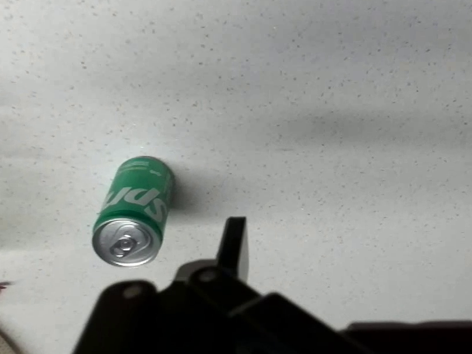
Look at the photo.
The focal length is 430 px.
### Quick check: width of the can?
56 mm

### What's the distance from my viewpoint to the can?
345 mm

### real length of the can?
111 mm

